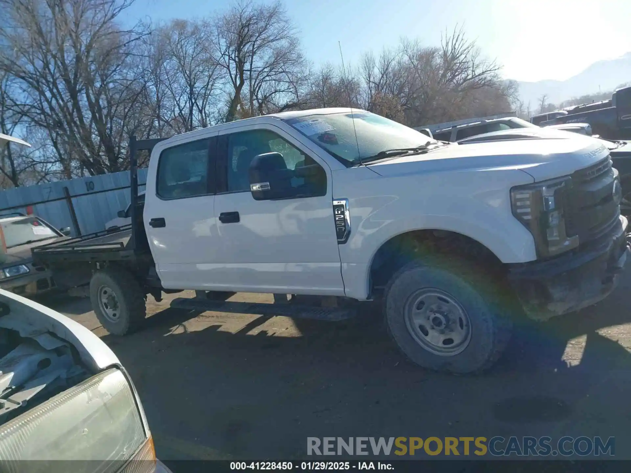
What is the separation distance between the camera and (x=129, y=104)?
2383cm

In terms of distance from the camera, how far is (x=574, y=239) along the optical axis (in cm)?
348

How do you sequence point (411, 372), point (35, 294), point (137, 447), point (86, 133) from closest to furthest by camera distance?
1. point (137, 447)
2. point (411, 372)
3. point (35, 294)
4. point (86, 133)

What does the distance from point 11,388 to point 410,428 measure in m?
2.30

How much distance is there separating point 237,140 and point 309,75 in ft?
75.1

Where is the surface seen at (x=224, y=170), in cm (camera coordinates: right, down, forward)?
(-85, -62, 489)

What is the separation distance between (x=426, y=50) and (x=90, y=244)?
33.4 metres

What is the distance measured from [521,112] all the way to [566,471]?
64.9 meters

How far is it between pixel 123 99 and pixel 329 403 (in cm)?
2286

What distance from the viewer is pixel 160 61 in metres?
25.7

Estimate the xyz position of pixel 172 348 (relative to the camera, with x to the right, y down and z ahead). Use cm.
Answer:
(-158, 124, 576)

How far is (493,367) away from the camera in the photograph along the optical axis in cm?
393

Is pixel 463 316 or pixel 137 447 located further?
pixel 463 316

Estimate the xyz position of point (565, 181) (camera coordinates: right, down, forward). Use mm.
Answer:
(1660, -368, 3457)

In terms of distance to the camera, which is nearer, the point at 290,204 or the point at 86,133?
the point at 290,204

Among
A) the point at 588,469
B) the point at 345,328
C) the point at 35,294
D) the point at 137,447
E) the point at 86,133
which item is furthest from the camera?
the point at 86,133

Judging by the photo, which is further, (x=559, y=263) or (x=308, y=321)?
(x=308, y=321)

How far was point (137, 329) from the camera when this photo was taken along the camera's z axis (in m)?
6.46

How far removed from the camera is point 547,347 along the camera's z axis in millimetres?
4156

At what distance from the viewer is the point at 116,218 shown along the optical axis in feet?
52.3

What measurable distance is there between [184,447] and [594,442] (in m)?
2.59

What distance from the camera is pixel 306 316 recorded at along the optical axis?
173 inches

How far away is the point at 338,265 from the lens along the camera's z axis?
418 cm
